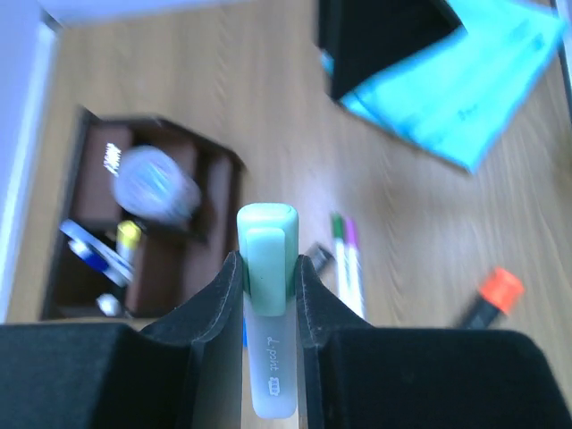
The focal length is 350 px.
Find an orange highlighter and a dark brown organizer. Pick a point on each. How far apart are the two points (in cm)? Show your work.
Orange highlighter: at (501, 290), depth ≈ 34.1 cm
Dark brown organizer: at (177, 261), depth ≈ 36.9 cm
Offset across the image ≈ 32.8 cm
Depth offset = 36.9 − 34.1 = 2.8 cm
Straight-line distance = √(offset across the image² + depth offset²) = √(32.8² + 2.8²) = 32.9 cm
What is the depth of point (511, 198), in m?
0.374
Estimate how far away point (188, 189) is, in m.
0.327
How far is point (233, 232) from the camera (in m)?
0.425
